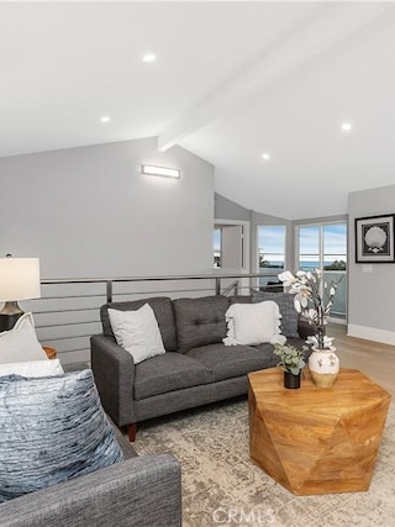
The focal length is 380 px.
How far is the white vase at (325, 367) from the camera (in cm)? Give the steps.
Edge pixels: (324, 348), (324, 388)
Actual span ≈ 22.3 cm
Apparent span = 388 - 348 = 40 px
Depth = focal length · actual span / apparent span = 380 · 22.3 / 40 = 211.8 cm
